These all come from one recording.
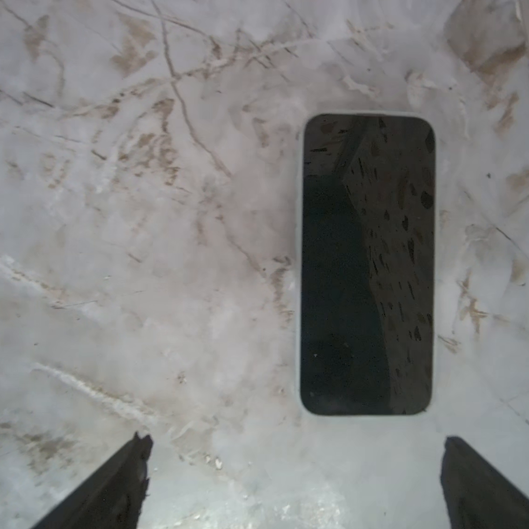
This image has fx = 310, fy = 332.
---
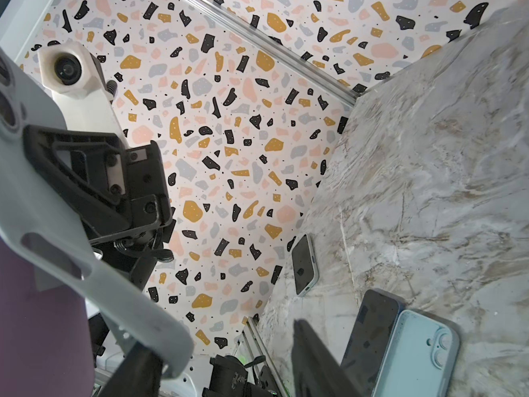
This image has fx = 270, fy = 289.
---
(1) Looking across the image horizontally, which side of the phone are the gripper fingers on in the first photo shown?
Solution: Left
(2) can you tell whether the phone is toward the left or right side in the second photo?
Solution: Right
